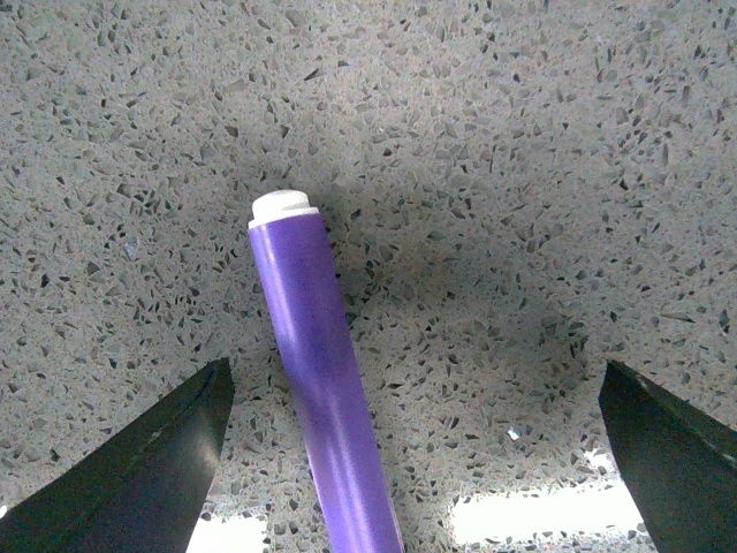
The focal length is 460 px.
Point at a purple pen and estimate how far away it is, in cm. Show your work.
Position in the image: (288, 235)
Opposite edges: (290, 384), (357, 367)
Size in pixels = sqrt((357 - 290)**2 + (384 - 367)**2) = 69 px
True size ~ 1.4 cm
Distance from the camera = focal length * true size / size in pixels = 460 * 1.4 / 69 = 9.3 cm
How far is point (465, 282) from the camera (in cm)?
10.6
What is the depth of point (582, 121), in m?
0.11
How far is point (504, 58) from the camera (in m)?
0.10
